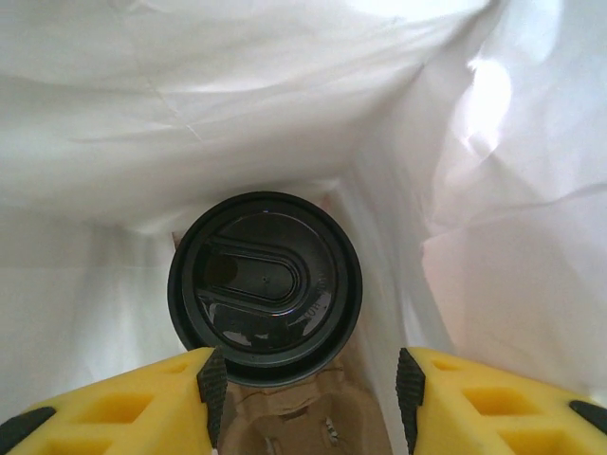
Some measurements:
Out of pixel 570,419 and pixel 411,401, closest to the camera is pixel 570,419.
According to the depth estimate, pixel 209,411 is 81 mm from the camera.
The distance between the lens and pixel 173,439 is 62 mm.
